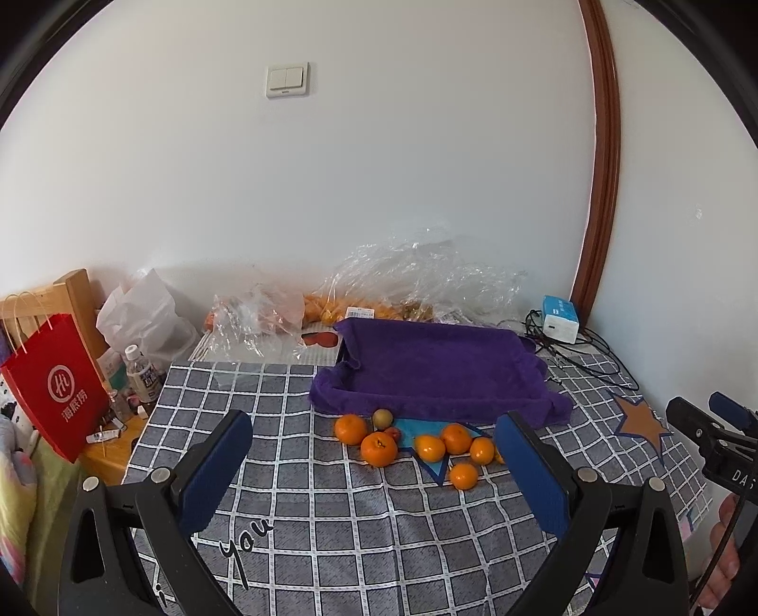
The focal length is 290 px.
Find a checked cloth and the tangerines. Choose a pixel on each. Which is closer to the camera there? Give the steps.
Checked cloth: pixel (331, 521), depth ≈ 24.5 cm
Tangerines: pixel (379, 448), depth ≈ 30.4 cm
Comparison: 24.5 < 30.4
Answer: checked cloth
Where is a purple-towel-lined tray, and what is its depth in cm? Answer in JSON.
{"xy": [440, 370], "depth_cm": 47.5}
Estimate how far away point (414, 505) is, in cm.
26.8
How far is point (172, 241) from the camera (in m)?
0.552
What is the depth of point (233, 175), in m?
0.505
